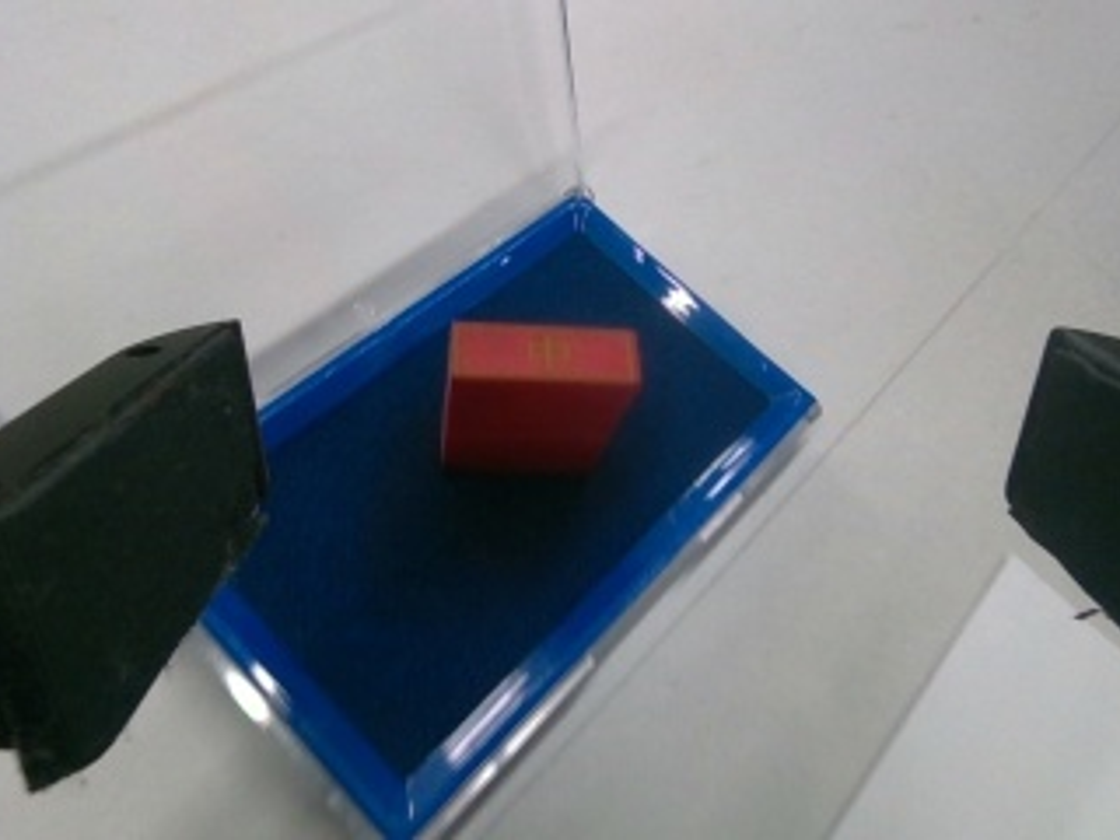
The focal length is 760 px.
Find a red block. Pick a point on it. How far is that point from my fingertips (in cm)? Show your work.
Where the fingertips would meet: pixel (618, 387), depth: about 10.8 cm
Red block: pixel (540, 397), depth: about 13.1 cm
Forward = object depth - fingertip depth = 13.1 - 10.8 = 2.3 cm
Right of the fingertips: about -1.2 cm
Down from the fingertips: about 0.1 cm
Distance = sqrt(forward^2 + right^2 + down^2) = sqrt(2.3^2 + (-1.2)^2 + 0.1^2) = 2.6 cm
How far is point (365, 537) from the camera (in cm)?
15.1
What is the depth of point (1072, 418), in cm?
8.0
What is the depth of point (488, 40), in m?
0.244
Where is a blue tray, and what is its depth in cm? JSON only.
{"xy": [369, 771], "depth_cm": 13.2}
